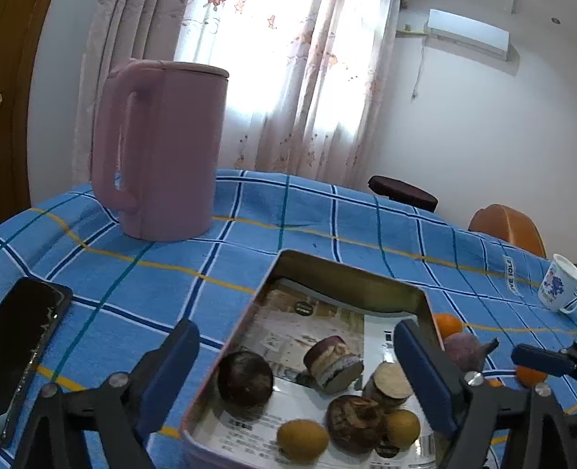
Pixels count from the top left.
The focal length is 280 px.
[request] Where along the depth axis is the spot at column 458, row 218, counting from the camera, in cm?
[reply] Estimated at 221.6 cm.
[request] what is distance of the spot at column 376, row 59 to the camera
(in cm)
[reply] 187.8 cm.
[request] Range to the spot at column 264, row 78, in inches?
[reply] About 45.5 in from the camera.
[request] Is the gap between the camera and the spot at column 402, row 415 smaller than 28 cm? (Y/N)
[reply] Y.
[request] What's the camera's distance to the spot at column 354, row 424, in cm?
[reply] About 12.9 cm.
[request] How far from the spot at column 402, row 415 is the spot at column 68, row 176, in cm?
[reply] Roughly 95.2 cm in a straight line.
